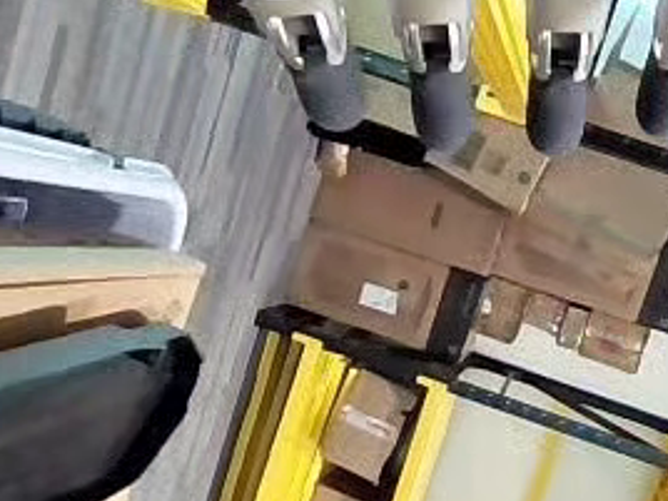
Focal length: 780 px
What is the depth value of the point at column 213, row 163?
roughly 6 feet
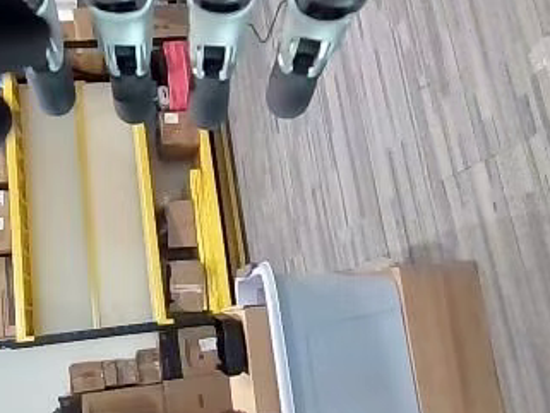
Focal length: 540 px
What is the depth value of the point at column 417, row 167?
roughly 5 feet
